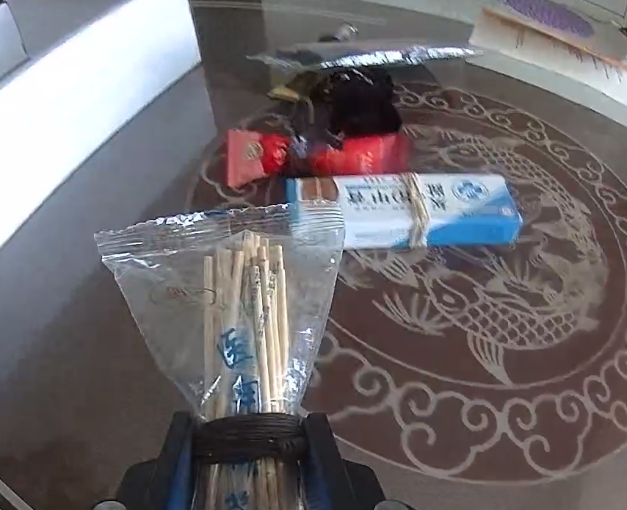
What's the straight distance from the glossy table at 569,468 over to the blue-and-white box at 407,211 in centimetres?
16.9 cm
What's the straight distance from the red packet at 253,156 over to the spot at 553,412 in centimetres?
24.2 cm
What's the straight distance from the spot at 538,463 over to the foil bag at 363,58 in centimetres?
29.5 cm
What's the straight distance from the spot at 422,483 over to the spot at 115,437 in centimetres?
15.3 cm
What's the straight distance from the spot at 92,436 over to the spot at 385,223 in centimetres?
19.7 cm
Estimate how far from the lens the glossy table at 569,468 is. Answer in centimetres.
18.7 cm
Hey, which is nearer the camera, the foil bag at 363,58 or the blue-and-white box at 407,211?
the blue-and-white box
